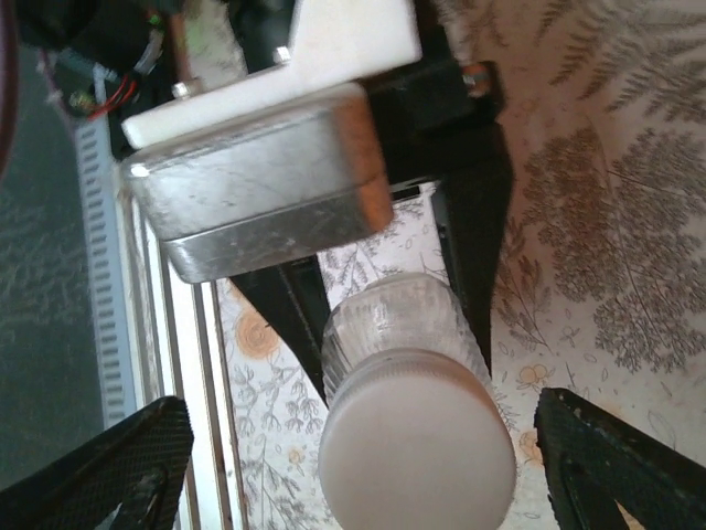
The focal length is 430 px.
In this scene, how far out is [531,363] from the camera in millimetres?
270

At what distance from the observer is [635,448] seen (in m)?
0.064

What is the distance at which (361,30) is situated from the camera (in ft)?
0.212

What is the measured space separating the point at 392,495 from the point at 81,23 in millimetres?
374

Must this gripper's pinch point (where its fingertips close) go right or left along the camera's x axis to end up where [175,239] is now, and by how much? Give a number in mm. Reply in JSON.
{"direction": "left", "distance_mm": 31}

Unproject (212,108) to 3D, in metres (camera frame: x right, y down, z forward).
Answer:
(-0.022, -0.025, 0.067)

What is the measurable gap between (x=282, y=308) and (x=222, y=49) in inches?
11.93

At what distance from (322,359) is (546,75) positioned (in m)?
0.243

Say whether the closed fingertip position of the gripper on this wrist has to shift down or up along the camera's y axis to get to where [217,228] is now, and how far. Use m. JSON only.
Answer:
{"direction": "up", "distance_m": 0.039}

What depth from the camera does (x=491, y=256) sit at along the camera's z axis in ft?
0.433

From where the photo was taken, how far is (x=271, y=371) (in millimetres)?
326

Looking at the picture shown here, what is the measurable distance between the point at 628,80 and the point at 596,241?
0.100 meters

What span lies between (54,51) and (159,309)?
20.3 centimetres

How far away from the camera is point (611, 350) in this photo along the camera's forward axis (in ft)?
0.840

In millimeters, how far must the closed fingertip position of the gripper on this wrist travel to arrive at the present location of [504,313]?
204

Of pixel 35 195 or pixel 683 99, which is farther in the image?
pixel 35 195

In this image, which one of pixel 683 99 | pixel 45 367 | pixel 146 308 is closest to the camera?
pixel 683 99

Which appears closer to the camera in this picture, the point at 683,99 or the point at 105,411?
the point at 683,99

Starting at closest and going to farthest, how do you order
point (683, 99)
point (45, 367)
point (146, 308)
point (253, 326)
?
1. point (683, 99)
2. point (253, 326)
3. point (146, 308)
4. point (45, 367)

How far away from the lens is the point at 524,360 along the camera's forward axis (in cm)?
27.1

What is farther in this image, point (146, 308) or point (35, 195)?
point (35, 195)

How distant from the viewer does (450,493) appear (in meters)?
0.080

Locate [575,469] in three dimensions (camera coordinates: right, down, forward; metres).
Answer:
(0.042, 0.038, 0.082)

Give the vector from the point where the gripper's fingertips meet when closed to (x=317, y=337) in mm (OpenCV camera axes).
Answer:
(-15, -9, 49)

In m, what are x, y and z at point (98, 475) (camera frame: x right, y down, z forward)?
(-0.038, 0.031, 0.064)

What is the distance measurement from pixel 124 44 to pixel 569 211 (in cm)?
35.0

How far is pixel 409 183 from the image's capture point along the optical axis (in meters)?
0.128
